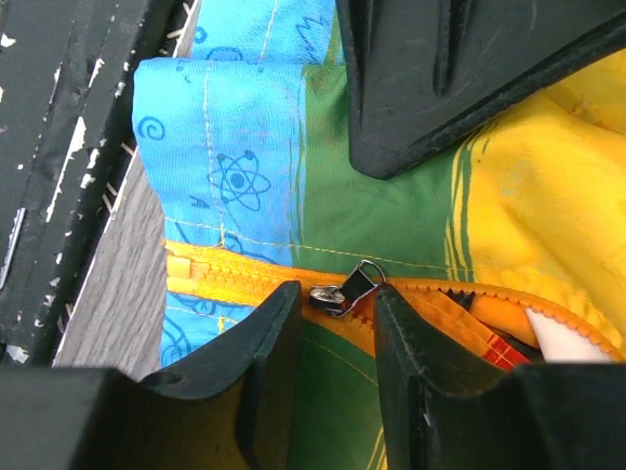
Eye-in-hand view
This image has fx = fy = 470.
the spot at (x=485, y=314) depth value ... 5.4 inches
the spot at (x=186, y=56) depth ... 5.5 inches
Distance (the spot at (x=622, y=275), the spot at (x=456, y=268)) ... 1.6 inches
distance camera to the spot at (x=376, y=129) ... 4.5 inches
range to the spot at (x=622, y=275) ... 3.8 inches
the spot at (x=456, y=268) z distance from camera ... 5.0 inches
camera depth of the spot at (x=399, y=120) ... 4.3 inches
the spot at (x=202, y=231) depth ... 5.9 inches
